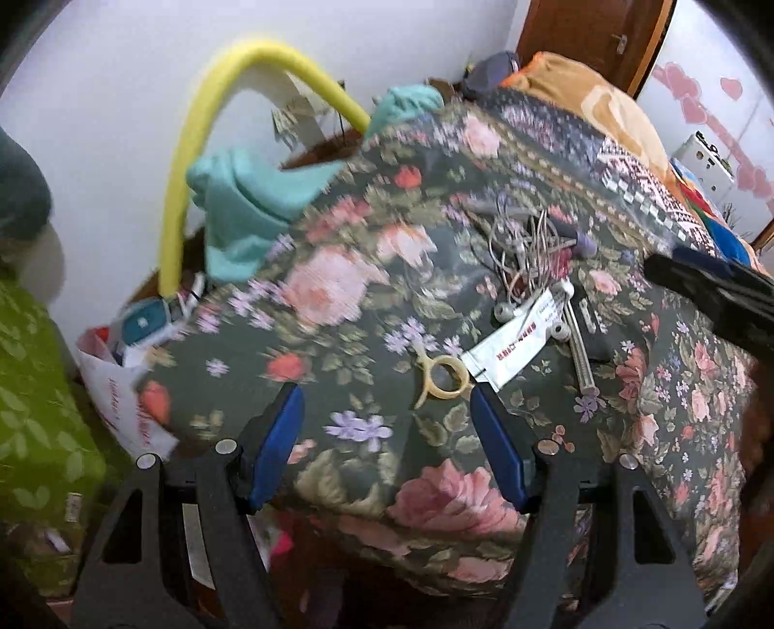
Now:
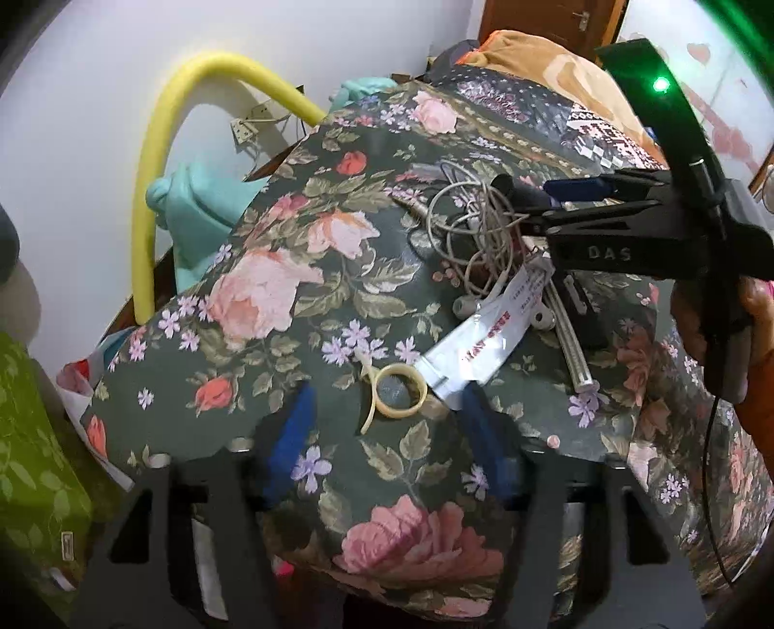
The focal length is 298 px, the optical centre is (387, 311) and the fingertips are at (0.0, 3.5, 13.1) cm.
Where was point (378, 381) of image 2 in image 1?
[431, 368]
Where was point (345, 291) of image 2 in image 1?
[406, 293]
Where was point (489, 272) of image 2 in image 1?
[526, 287]
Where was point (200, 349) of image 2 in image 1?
[274, 328]
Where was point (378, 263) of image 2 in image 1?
[434, 272]
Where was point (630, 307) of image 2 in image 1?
[632, 331]
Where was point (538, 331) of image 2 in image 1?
[556, 342]
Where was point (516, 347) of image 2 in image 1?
[538, 352]
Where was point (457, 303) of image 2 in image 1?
[499, 308]
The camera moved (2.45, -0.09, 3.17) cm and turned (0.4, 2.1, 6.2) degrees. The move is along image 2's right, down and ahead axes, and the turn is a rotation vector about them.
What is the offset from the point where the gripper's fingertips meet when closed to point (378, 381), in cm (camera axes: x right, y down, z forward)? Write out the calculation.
Same point in image 1: (431, 368)
Lens distortion: small
Corrected for the turn = (431, 368) rotated by (-0.4, -2.1, -6.2) degrees = (426, 365)
Disparity in x = 426 - 378 = 48 px
Pixels from centre = 426 - 387 = 39 px
Depth = (focal length × move right - pixels from centre × move ahead) / disparity = (298 × 2.45 - 39 × 3.17) / 48 = (730.1 - 123.63) / 48 = 606.47 / 48 = 12.6 cm
Right of the camera = (x - centre x) × depth / focal length = (378 - 387) × 12.6 / 298 = -0.4 cm
Down from the camera = (y - centre y) × depth / focal length = (381 - 311) × 12.6 / 298 = 3.0 cm
Offset = (right, down, depth) - fingertips = (-0.4, 3.0, 12.6) - (0.0, 3.5, 13.1) = (-0.4, -0.5, -0.5) cm
If I closed now, would that point be between the fingertips? yes
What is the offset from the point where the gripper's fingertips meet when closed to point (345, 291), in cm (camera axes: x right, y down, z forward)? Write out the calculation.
Same point in image 1: (406, 293)
Lens distortion: small
Corrected for the turn = (406, 293) rotated by (-0.4, -2.1, -6.2) degrees = (393, 294)
Disparity in x = 393 - 345 = 48 px
Pixels from centre = 393 - 387 = 6 px
Depth = (focal length × move right - pixels from centre × move ahead) / disparity = (298 × 2.45 - 6 × 3.17) / 48 = (730.1 - 19.02) / 48 = 711.08 / 48 = 14.8 cm
Right of the camera = (x - centre x) × depth / focal length = (345 - 387) × 14.8 / 298 = -2.1 cm
Down from the camera = (y - centre y) × depth / focal length = (291 - 311) × 14.8 / 298 = -1.0 cm
Offset = (right, down, depth) - fingertips = (-2.1, -1.0, 14.8) - (0.0, 3.5, 13.1) = (-2.1, -4.5, 1.7) cm
If I closed now, would that point be between the fingertips? no
